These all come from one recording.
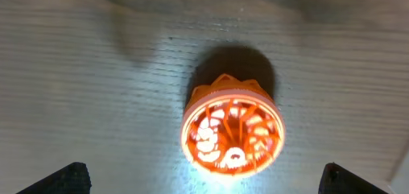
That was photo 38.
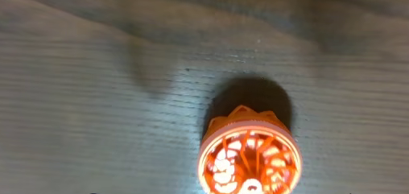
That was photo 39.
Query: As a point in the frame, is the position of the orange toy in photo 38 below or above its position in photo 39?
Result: above
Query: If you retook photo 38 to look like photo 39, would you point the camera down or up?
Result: up
